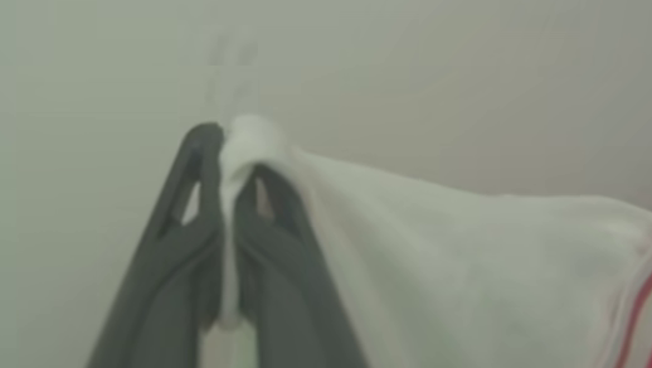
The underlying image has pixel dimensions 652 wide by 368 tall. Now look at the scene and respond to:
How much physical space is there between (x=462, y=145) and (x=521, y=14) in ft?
0.203

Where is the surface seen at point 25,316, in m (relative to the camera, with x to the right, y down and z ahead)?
(-0.140, 0.063, 0.284)

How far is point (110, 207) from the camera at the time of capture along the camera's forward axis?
0.880 feet

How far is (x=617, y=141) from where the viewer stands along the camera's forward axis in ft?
0.968

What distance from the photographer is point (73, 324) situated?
289mm

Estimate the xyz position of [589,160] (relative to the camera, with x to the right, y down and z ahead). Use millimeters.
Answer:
(119, -12, 297)

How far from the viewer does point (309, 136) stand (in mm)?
270

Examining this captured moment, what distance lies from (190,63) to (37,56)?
63 millimetres

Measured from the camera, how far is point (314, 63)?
0.842 feet

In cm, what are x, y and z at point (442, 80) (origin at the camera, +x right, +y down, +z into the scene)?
(4.9, -4.5, 26.9)

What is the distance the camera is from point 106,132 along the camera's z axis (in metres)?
0.254

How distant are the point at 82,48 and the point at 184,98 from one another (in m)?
0.047

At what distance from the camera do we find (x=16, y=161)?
9.96 inches

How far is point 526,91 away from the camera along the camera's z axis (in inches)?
10.92

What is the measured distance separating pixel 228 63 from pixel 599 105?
0.166 meters

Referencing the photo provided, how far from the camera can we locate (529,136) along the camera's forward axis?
28.7 cm
